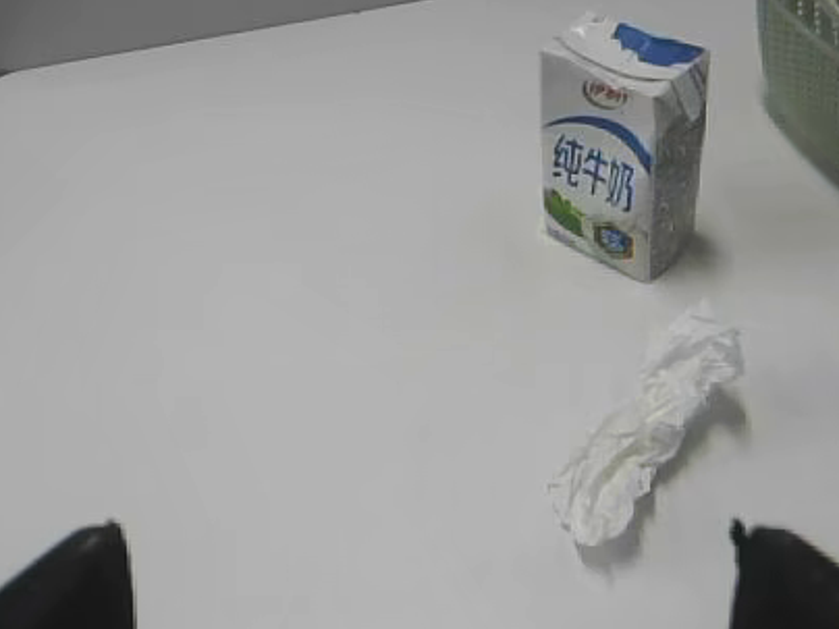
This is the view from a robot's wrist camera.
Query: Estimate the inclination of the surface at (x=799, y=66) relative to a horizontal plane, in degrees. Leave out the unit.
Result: 85
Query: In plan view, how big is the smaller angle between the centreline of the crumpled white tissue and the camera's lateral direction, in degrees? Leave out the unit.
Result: 49
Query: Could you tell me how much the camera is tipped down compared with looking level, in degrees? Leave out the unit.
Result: 45
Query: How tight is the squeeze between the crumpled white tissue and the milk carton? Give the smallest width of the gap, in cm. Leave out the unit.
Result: 4
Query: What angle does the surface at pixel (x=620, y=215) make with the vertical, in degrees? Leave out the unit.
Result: 2
